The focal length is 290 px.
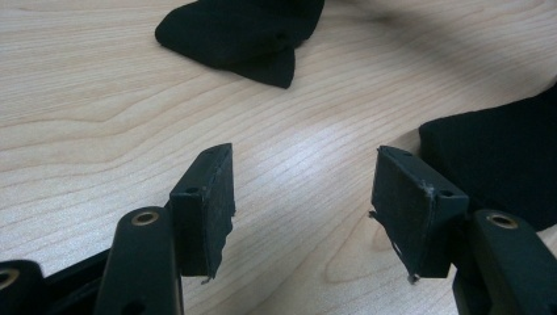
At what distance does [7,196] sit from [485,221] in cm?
16.5

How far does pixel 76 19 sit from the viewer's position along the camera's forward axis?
0.602 feet

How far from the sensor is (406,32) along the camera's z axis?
24.8cm

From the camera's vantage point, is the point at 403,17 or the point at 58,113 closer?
the point at 58,113

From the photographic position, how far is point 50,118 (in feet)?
0.453

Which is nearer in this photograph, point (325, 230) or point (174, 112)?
point (325, 230)

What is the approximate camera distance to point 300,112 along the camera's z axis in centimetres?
17.0

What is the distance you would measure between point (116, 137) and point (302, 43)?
14.2cm

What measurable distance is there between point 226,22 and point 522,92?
233 millimetres

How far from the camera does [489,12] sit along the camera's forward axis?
0.305m

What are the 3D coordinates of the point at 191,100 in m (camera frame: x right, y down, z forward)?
(-0.049, -0.032, 0.160)

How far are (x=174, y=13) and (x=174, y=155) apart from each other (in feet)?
0.334

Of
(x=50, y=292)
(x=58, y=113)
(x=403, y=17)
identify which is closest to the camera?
(x=50, y=292)

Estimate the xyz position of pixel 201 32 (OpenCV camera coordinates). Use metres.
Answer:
(-0.047, -0.077, 0.174)

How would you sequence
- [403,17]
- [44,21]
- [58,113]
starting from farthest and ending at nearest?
[403,17] > [44,21] > [58,113]

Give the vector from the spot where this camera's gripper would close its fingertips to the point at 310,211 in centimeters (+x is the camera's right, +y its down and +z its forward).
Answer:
(0.5, 1.8, 2.0)

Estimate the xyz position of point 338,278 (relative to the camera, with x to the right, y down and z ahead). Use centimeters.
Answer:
(2.5, 5.0, 11.8)

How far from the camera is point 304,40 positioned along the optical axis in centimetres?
20.5

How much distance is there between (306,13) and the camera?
0.210 meters

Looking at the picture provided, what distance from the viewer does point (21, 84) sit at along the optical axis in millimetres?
146

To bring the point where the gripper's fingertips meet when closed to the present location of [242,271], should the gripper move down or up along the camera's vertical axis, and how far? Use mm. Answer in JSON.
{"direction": "down", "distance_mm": 38}

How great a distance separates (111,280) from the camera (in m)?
0.051

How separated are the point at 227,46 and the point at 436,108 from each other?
0.144 meters

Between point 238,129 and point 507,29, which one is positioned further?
point 507,29

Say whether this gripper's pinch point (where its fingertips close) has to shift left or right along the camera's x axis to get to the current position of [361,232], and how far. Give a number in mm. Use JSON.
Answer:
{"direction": "right", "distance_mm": 29}

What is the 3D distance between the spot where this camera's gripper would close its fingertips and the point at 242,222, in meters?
0.035

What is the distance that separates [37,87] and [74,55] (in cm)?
2.9
